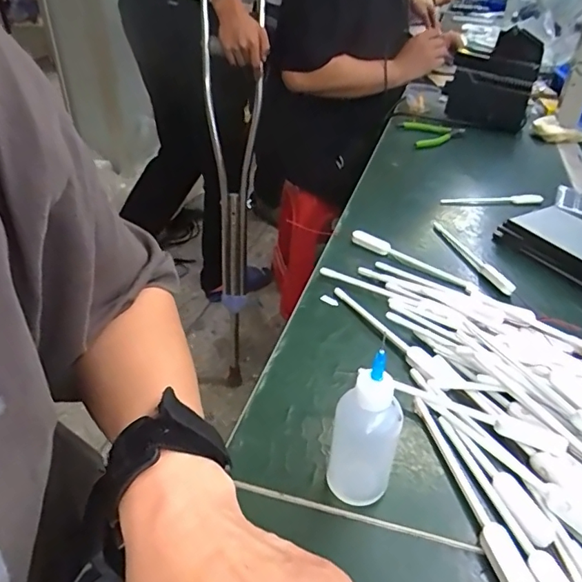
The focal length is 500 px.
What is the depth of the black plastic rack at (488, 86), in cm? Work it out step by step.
Endpoints: (515, 26), (486, 129)
True size ≈ 19.6 cm
Size in the image = sqrt((515 - 486)^2 + (129 - 26)^2) = 107 px
Depth = focal length * true size / size in the image = 500 * 19.6 / 107 = 91.6 cm
